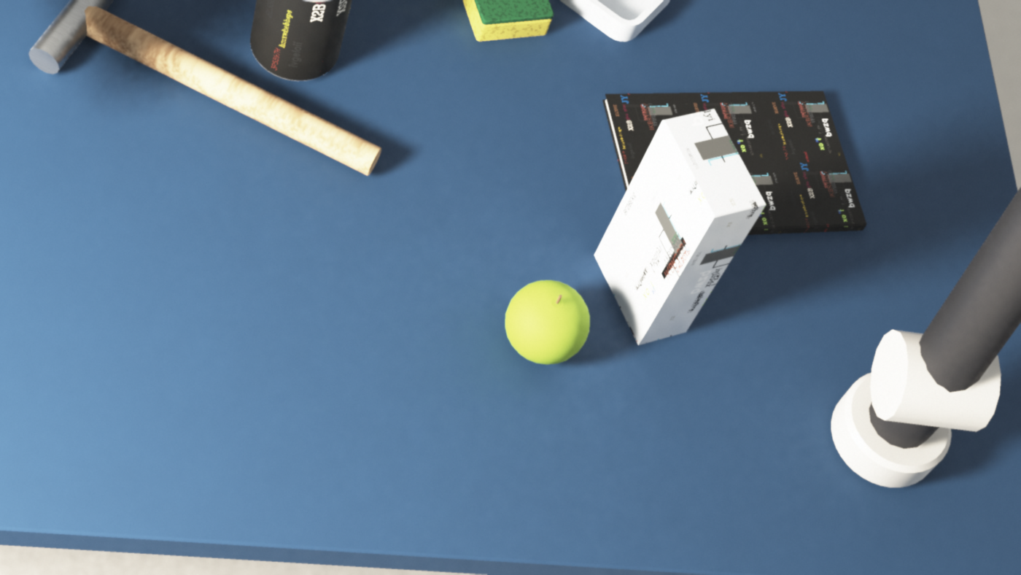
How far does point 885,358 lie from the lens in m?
1.358

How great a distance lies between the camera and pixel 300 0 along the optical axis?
139.5 centimetres

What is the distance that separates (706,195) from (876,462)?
26.6 cm

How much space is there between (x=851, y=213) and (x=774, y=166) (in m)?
0.077

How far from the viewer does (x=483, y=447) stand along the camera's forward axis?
4.434ft

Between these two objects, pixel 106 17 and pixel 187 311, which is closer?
pixel 187 311

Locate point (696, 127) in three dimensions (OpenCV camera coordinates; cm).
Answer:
(13.5, -11.6, 131.1)

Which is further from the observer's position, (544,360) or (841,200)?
(841,200)

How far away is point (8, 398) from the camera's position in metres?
1.285

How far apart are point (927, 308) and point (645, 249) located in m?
0.283

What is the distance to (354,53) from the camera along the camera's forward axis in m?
1.513

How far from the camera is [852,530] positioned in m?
1.387

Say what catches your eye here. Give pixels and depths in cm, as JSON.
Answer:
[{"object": "box", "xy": [678, 225], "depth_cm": 132.3}]

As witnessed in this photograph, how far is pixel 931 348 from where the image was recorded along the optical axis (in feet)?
4.298

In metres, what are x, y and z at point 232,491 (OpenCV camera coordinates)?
(-0.198, 0.145, 1.288)

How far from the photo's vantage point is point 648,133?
1530 mm

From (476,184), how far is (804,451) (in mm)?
338
